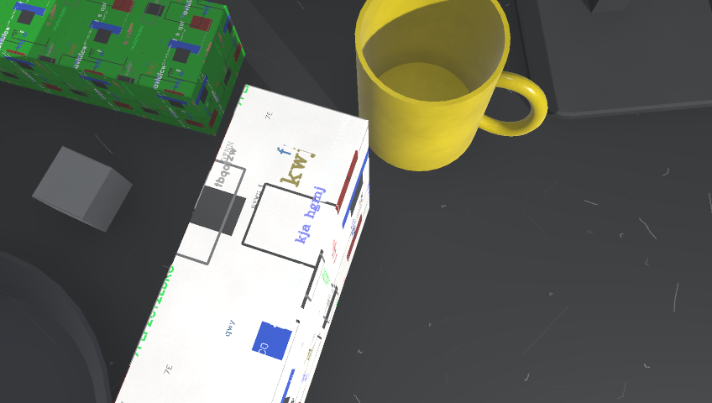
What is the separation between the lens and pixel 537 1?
47.7cm

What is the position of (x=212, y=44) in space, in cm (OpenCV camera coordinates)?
(-9.6, -10.5, 41.2)

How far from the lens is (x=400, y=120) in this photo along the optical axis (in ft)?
1.218

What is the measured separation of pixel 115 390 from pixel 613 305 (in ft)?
1.128

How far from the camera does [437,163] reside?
439mm

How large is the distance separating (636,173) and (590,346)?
131mm

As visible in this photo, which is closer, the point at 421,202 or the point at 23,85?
the point at 421,202

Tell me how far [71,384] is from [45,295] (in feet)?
0.205

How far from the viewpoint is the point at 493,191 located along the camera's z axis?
44.6 cm

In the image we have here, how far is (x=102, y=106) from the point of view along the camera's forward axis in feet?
1.539

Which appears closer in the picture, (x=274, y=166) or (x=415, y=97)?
(x=274, y=166)

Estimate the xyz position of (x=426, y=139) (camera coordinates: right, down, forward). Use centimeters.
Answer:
(4.5, -3.9, 39.2)

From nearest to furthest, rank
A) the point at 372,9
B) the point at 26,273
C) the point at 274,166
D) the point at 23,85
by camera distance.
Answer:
the point at 274,166 < the point at 372,9 < the point at 26,273 < the point at 23,85

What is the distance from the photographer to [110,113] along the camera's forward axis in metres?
0.471

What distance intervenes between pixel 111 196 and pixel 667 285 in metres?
0.392

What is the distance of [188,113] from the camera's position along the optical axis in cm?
43.0

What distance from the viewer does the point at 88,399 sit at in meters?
0.409
